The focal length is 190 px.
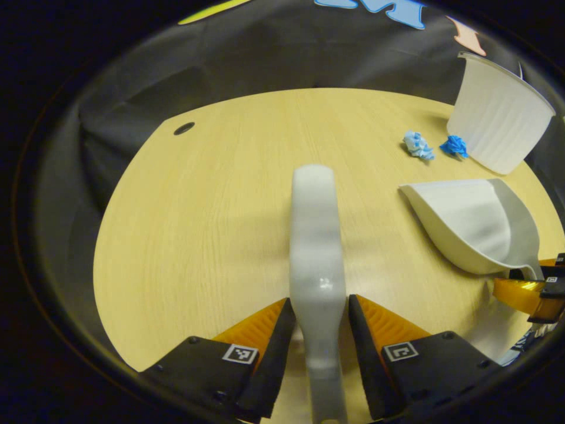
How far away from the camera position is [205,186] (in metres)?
0.254

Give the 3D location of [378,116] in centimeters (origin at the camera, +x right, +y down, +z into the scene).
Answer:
(19.2, -23.5, 31.6)

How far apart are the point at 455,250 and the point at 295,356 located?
193 millimetres

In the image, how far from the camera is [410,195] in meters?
0.184

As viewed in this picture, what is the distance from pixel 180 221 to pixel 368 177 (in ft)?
0.842

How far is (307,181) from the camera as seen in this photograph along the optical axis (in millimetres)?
154

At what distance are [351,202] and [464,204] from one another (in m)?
0.173

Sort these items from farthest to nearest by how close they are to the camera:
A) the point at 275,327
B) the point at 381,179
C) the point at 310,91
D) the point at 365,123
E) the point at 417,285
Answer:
the point at 310,91
the point at 365,123
the point at 381,179
the point at 417,285
the point at 275,327

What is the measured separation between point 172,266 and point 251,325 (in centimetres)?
14.6

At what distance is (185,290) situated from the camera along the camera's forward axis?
0.172m

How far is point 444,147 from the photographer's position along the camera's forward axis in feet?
0.767

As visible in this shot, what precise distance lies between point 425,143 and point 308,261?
0.278 meters

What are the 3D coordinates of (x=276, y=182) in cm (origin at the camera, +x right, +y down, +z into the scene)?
(-0.9, -4.3, 23.8)

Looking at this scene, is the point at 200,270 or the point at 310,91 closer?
the point at 200,270

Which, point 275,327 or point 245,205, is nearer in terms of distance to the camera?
point 275,327

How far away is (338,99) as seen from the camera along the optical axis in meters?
0.377

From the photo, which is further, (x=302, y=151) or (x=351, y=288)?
(x=302, y=151)

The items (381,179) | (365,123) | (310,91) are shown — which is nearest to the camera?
(381,179)

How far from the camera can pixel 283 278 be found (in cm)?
16.8

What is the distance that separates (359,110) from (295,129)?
0.172m

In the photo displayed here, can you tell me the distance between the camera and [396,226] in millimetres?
179

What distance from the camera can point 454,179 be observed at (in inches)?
7.95

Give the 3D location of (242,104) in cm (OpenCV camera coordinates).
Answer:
(-12.0, -31.8, 41.7)
